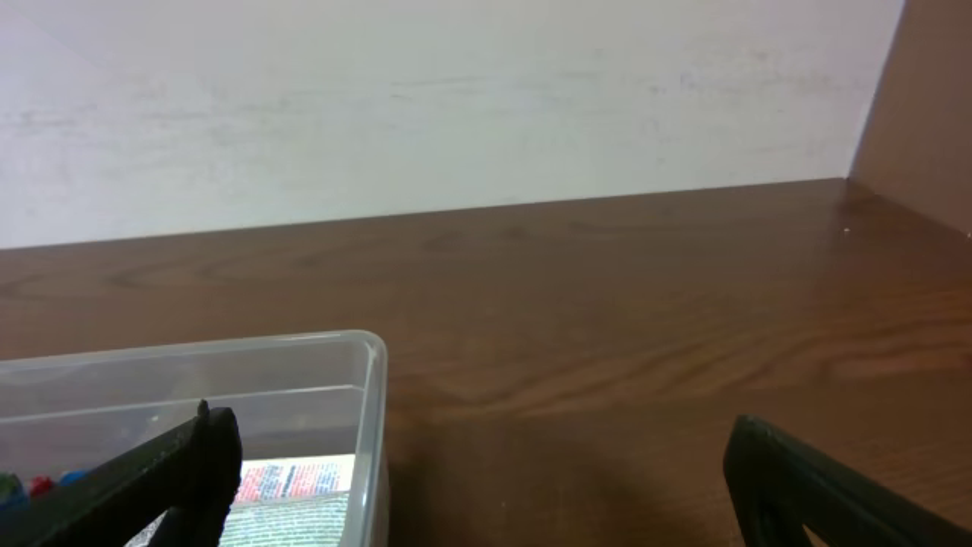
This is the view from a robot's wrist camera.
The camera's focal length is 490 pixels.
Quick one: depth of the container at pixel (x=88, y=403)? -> It's 11.0 inches away.
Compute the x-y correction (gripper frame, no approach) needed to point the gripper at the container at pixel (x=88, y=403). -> Shift 8.9 inches to the left and 4.5 inches down.
